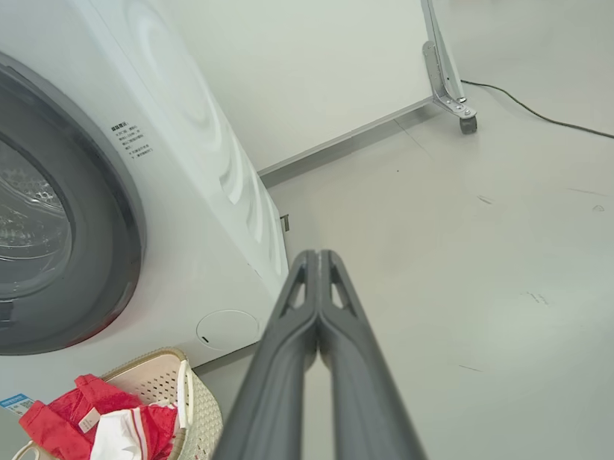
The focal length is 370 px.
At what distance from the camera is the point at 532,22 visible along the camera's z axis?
5.191 ft

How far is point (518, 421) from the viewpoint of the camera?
0.458 meters

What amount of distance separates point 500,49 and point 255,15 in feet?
3.409

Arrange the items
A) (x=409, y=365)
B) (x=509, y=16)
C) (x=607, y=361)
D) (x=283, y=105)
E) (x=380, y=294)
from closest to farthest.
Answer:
(x=607, y=361) → (x=409, y=365) → (x=380, y=294) → (x=283, y=105) → (x=509, y=16)

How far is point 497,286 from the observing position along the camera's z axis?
25.05 inches

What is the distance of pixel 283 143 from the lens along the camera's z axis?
1.212 metres

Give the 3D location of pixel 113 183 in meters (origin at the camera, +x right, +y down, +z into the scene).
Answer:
(-0.246, -0.058, 0.459)

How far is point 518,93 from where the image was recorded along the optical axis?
45.05 inches

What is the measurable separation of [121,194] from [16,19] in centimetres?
20.9

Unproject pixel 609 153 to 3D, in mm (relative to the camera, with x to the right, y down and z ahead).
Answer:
(640, -161, 775)

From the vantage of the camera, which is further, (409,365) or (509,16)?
(509,16)

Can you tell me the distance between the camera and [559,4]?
1.624 metres

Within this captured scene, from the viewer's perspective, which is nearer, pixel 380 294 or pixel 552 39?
pixel 380 294

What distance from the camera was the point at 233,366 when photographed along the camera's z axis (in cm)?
72.7

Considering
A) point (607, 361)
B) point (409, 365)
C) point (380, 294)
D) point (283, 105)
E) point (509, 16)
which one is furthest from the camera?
point (509, 16)

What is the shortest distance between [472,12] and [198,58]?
177.6 cm

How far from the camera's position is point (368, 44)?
109.1cm

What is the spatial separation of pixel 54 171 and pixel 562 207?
0.855 m

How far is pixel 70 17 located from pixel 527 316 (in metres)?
0.726

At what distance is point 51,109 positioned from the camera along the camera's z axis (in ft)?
1.350

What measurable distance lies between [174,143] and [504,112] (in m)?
0.983

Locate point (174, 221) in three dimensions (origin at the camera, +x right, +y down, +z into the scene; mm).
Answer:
(-201, -13, 547)
